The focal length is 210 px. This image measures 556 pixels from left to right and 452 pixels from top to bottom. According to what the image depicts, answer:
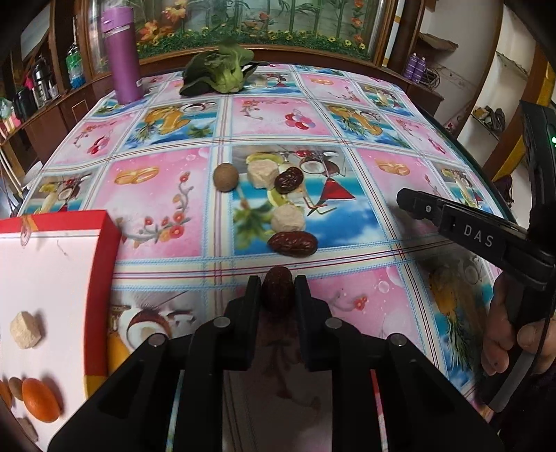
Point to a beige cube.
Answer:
(26, 329)

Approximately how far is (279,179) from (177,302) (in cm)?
11.8

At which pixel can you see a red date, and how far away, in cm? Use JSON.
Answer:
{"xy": [277, 292], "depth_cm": 10.9}

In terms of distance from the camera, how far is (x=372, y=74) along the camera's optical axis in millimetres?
1006

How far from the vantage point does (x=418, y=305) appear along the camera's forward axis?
13.0cm

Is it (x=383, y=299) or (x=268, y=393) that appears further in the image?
(x=383, y=299)

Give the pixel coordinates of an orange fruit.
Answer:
(40,400)

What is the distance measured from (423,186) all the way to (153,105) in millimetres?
426

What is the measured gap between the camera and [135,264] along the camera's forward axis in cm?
12.8

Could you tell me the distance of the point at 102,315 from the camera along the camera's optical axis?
9.4cm

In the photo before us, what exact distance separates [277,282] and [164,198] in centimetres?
12.2

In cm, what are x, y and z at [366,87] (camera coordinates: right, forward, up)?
(21.9, 40.0, 34.2)

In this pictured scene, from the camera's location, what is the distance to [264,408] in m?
0.09

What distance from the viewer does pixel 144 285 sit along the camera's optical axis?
120 millimetres

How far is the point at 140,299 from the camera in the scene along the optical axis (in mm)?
115

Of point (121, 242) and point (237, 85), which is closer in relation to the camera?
point (121, 242)

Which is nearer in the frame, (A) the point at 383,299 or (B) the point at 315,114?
(A) the point at 383,299

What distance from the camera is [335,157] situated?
0.22 metres

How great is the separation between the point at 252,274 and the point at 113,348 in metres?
0.11

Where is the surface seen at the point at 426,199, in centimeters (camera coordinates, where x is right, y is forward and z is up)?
(11.6, 13.4, 2.3)
